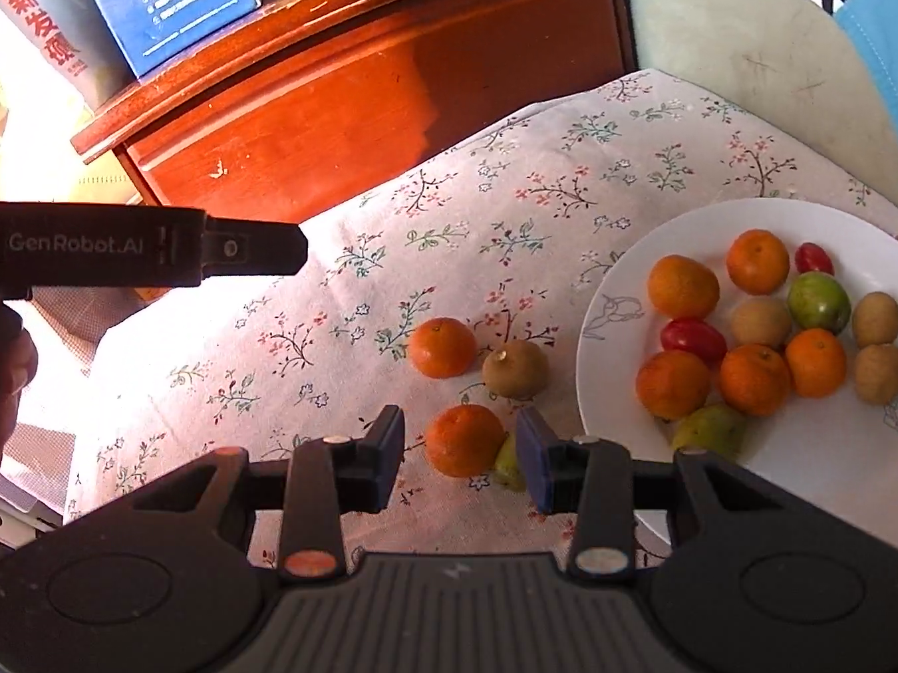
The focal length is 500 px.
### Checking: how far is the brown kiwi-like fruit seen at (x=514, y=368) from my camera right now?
8.6 inches

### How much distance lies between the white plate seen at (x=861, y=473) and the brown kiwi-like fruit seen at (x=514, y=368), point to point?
6.4 inches

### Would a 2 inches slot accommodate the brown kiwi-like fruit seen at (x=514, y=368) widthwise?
yes

